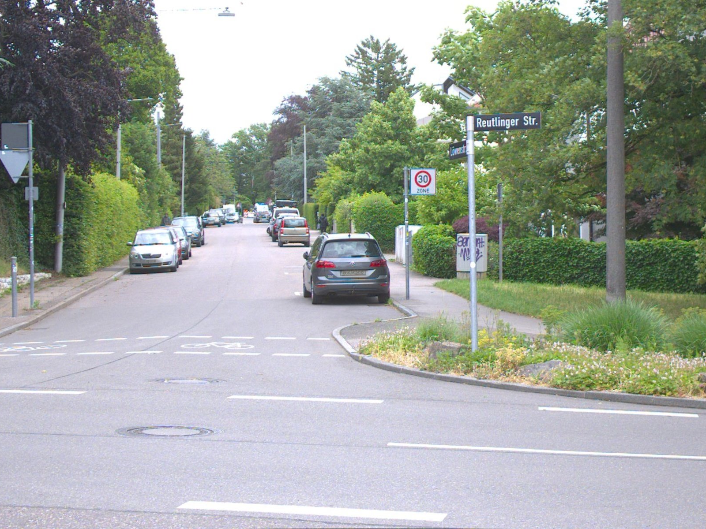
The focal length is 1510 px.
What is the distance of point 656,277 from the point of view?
41949 mm

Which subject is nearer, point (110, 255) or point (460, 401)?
point (460, 401)

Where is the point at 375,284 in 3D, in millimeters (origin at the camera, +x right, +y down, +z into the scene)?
(501, 450, 33209)

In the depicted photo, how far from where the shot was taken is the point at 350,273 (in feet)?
109

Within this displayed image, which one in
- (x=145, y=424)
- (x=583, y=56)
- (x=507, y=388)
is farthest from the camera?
(x=583, y=56)

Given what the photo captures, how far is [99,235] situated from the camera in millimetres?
49751

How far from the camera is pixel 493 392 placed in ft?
53.3

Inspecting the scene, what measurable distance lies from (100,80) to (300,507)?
38193 millimetres

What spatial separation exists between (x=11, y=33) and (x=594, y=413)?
31740mm

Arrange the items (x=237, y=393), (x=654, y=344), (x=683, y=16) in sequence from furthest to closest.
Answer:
(x=683, y=16) > (x=654, y=344) > (x=237, y=393)

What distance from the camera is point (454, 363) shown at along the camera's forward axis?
17788 mm

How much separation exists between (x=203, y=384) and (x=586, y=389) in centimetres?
408

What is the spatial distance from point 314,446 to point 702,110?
735 inches

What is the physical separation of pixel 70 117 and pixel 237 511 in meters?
36.1

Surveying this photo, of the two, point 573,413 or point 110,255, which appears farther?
point 110,255

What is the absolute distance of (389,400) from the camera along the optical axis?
48.7ft

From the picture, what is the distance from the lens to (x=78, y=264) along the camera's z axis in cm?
4920

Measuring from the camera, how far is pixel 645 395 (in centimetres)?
1536

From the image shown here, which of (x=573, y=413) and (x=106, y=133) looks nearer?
(x=573, y=413)

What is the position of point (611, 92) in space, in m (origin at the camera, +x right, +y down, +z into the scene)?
(4.90, -3.24, 28.64)

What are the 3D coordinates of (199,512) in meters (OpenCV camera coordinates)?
(-0.86, 1.37, 8.44)

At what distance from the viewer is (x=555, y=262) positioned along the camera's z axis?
141ft

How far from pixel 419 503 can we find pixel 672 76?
20.0m
